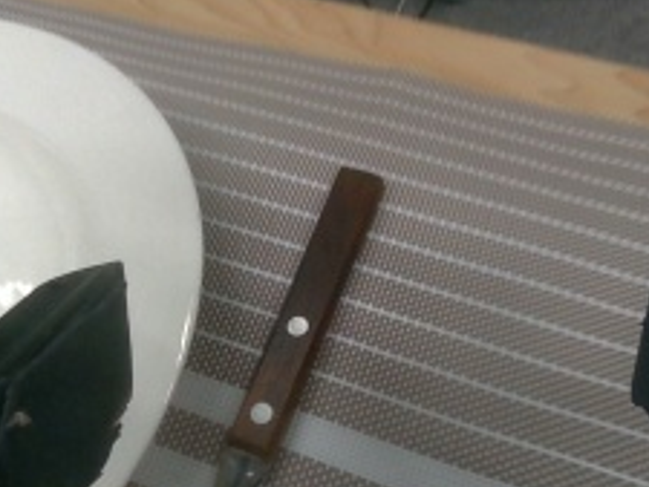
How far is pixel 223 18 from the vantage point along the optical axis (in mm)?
297

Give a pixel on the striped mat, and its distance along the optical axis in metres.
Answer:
[517, 396], 0.176 metres

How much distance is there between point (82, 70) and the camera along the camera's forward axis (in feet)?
0.66

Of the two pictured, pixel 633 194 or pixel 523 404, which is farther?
pixel 633 194

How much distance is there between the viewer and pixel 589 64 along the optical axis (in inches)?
10.95

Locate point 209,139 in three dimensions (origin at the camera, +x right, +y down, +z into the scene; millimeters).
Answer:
(-42, -38, 231)

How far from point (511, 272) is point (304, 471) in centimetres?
8.9

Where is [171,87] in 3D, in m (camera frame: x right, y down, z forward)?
(-0.060, -0.061, 0.248)

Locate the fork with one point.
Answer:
(287, 353)

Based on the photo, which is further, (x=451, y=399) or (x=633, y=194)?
(x=633, y=194)

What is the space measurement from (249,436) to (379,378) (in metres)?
0.04

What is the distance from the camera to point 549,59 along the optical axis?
28.1cm

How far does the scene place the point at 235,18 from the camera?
0.30 meters

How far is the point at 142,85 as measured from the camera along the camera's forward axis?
249mm

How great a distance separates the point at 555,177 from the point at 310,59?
0.369ft

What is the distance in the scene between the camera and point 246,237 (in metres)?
0.21

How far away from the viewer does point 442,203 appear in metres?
0.21

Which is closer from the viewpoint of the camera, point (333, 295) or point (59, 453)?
point (59, 453)

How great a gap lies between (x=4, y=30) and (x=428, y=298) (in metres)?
0.17
